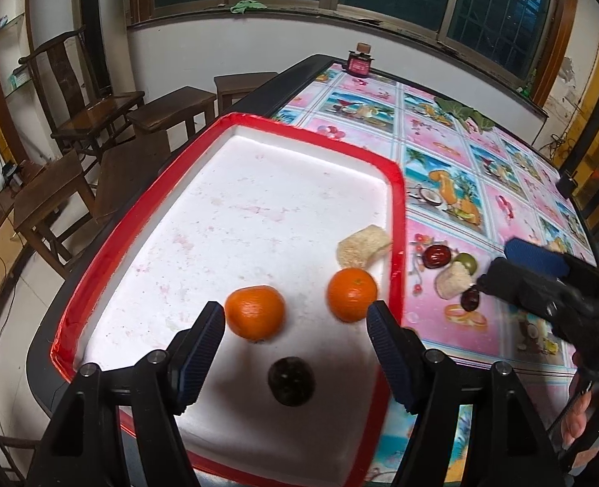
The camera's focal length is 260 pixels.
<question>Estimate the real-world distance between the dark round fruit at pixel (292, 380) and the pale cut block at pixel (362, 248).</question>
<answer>10.2 centimetres</answer>
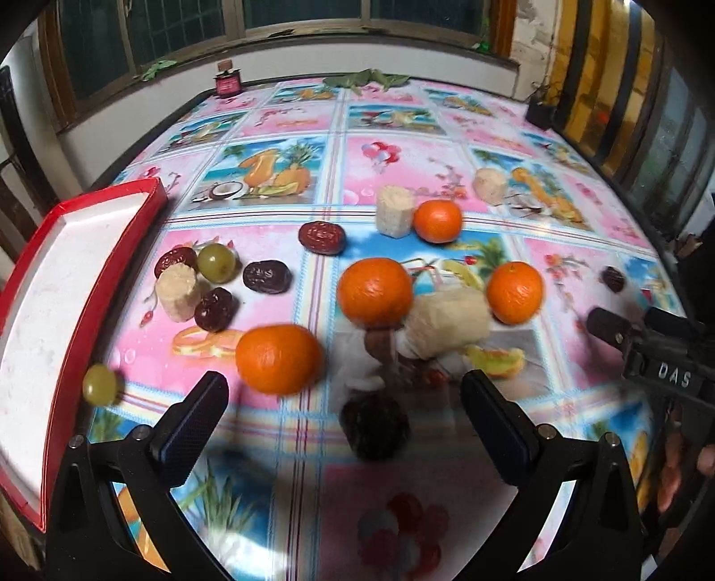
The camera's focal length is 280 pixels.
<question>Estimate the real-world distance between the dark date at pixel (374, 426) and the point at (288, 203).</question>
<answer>17.4 centimetres</answer>
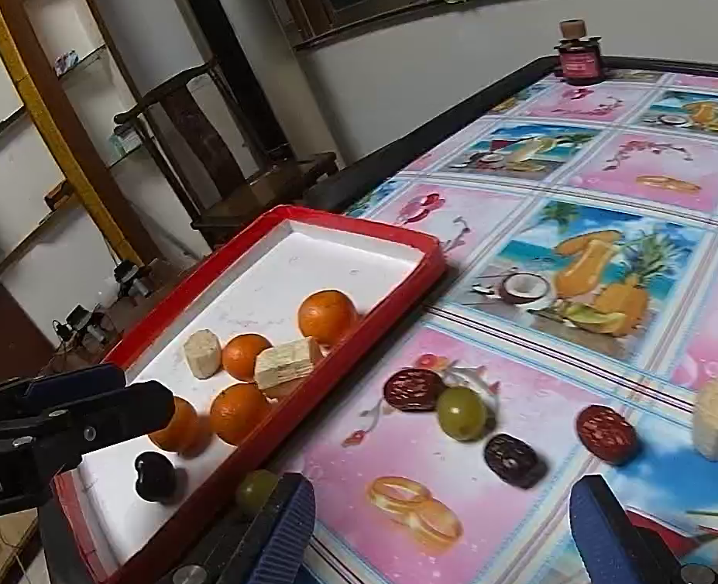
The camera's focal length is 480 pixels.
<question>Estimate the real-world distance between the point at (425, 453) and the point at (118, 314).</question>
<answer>184.6 centimetres</answer>
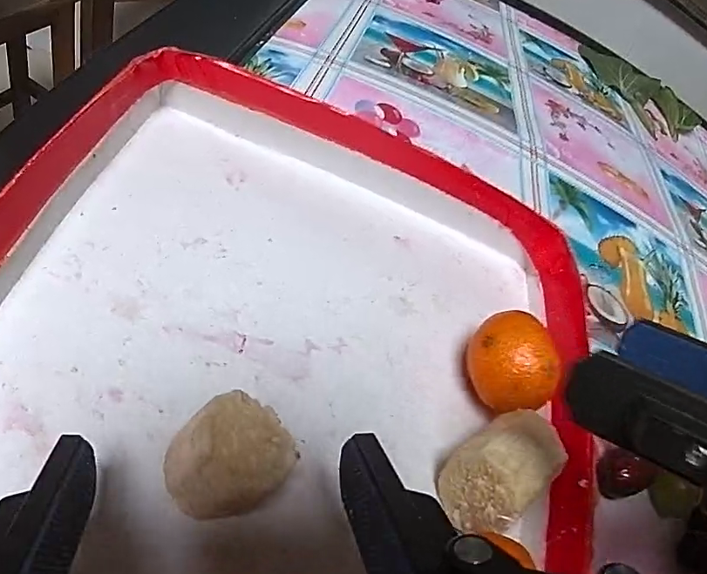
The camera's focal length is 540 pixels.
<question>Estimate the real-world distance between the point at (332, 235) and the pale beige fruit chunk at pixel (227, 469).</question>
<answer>11.6 centimetres</answer>
